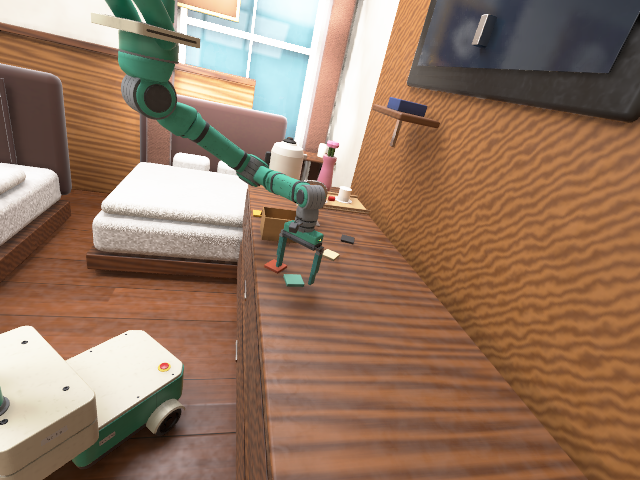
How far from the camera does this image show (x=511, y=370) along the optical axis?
108.3cm

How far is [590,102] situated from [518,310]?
61.4 cm

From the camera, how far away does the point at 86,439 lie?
1043mm

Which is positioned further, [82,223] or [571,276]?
[82,223]

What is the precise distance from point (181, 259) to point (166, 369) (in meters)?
0.97

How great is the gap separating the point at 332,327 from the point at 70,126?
313.7 cm

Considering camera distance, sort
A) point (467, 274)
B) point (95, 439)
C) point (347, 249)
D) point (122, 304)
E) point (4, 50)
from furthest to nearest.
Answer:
point (4, 50), point (122, 304), point (347, 249), point (467, 274), point (95, 439)

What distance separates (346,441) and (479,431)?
32.7 centimetres

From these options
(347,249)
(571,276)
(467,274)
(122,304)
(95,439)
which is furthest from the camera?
(122,304)

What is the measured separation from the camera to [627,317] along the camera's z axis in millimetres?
795

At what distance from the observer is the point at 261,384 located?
86.0 centimetres

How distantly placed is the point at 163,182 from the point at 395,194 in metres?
1.64

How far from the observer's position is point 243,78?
2991 millimetres

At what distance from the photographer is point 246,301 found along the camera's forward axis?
1425mm

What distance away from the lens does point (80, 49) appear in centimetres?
270.0

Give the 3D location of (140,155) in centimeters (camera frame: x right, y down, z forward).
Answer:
(-162.6, -76.5, 310.9)

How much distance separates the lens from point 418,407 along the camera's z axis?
81.1 centimetres

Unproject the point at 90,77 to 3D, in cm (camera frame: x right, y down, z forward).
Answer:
(-186.9, -132.3, 279.6)

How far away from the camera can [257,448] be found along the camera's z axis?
0.80 metres

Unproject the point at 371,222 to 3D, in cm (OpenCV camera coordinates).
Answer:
(28.1, -9.6, 187.7)

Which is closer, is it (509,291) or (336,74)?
(509,291)

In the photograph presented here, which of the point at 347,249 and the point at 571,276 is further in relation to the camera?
the point at 347,249

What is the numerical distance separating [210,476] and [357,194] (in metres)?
1.84
